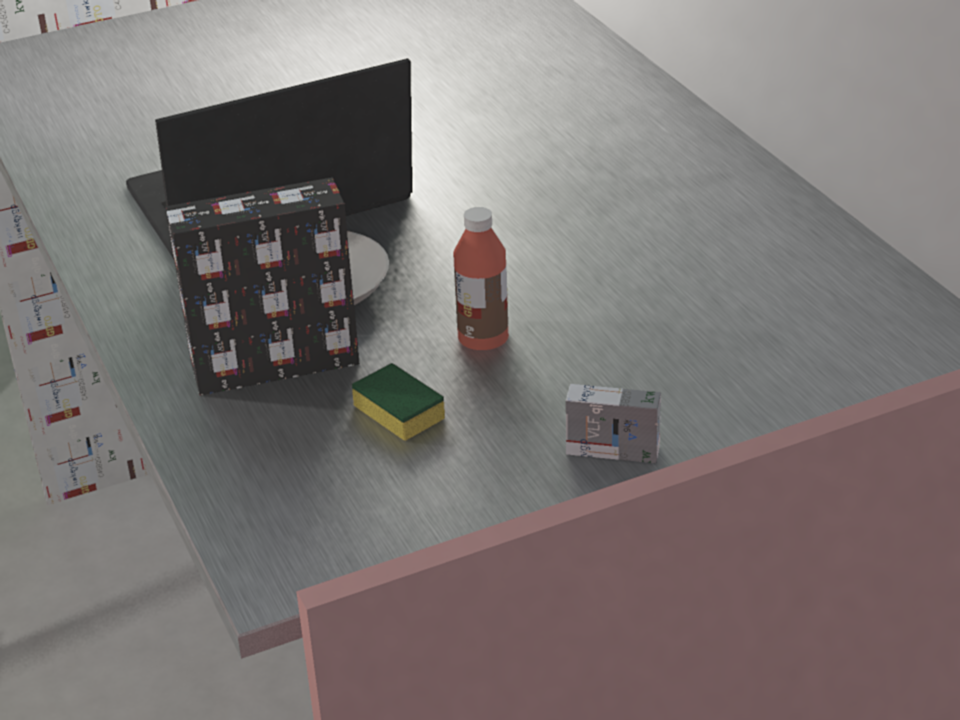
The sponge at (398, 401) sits 5.8 ft from the camera.
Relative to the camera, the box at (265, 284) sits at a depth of 5.8 ft.
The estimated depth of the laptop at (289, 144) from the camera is 6.6 ft.
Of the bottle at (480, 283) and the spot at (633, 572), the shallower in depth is the spot at (633, 572).
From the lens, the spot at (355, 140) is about 6.7 ft away.
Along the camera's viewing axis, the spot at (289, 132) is 6.6 ft out.
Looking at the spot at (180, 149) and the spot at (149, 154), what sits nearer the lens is the spot at (180, 149).
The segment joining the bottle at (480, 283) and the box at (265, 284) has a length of 0.7 ft.
